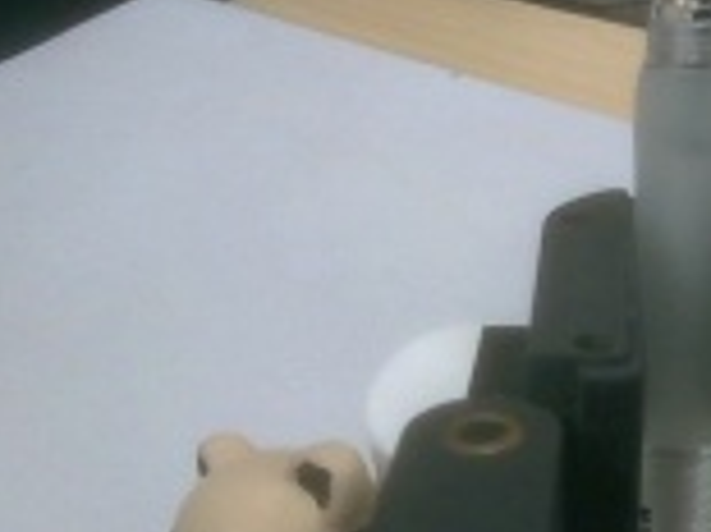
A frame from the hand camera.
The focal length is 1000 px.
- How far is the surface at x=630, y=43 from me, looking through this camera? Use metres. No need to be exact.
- 0.44 metres
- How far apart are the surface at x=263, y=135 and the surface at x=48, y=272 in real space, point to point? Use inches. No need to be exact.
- 4 inches
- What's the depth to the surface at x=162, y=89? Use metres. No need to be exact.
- 0.45 metres
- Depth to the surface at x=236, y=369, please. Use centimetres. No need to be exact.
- 30 centimetres
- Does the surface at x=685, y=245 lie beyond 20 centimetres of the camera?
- no
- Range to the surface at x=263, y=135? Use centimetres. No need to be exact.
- 40 centimetres
